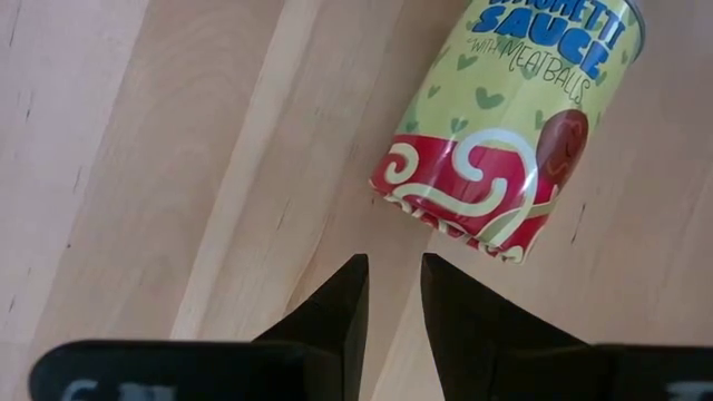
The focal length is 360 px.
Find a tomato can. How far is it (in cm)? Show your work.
Location: (536, 57)
Opposite edges: (436, 60), (585, 143)
Span in pixels = sqrt((585 - 436)^2 + (143 - 60)^2) = 171 px
True span: about 5.9 cm
Depth = focal length * true span / span in pixels = 360 * 5.9 / 171 = 12.4 cm
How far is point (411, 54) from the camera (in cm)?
16.4
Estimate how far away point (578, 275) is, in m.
0.192
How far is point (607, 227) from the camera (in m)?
0.193
